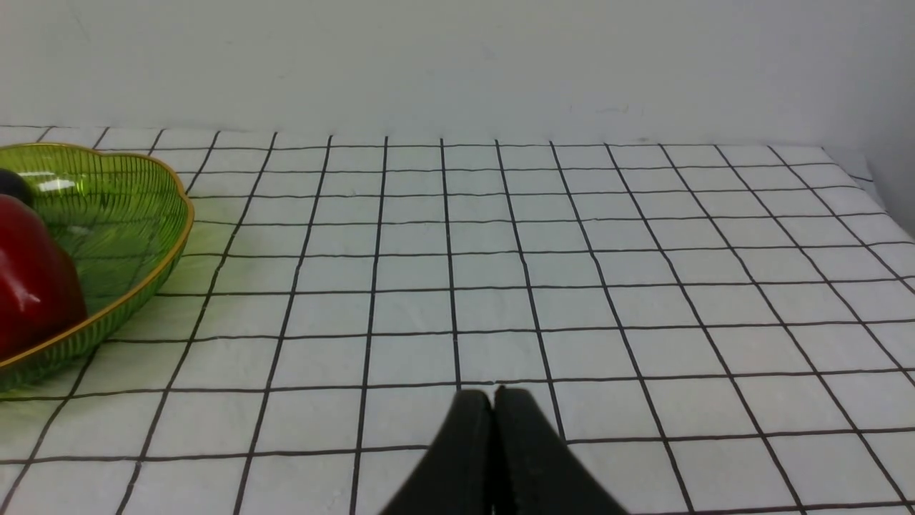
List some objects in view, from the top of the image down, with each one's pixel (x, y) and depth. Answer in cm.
1. black round object: [11, 184]; 39.9 cm
2. green bowl: [124, 221]; 42.9 cm
3. red apple: [41, 297]; 30.0 cm

